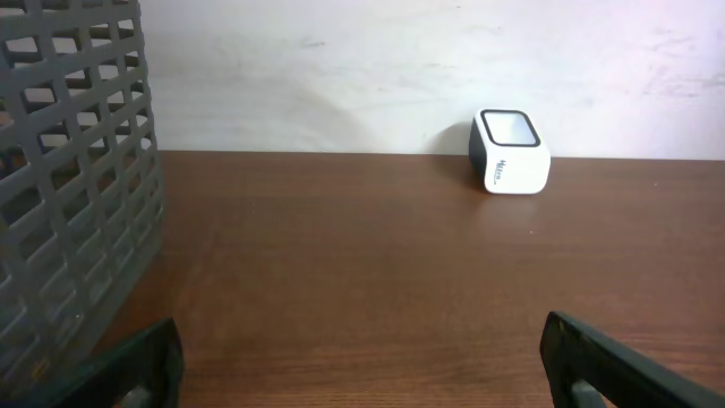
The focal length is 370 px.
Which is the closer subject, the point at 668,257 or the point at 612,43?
the point at 668,257

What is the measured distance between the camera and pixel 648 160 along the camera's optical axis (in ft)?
2.12

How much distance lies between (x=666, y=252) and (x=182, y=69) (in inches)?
26.83

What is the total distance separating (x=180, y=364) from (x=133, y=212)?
250 mm

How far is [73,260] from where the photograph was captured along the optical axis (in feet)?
0.75

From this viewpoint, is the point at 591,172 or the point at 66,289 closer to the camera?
the point at 66,289

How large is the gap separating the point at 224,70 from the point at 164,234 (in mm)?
279

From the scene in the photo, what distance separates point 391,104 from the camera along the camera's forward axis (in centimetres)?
58.9

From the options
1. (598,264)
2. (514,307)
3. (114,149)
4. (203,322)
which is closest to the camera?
(114,149)

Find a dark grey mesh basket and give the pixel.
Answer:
(68, 180)

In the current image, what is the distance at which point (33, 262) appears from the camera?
193 millimetres

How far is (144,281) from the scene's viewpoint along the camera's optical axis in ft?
1.10

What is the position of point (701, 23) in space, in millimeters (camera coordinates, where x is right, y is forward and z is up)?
(507, 548, 271)

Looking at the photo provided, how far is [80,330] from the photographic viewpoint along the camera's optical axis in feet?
0.80

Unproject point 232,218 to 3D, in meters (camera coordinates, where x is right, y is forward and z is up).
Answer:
(-0.154, 0.434, -0.016)

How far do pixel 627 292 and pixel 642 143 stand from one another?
1.376ft

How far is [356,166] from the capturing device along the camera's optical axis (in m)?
0.57

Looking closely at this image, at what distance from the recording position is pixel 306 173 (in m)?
0.54
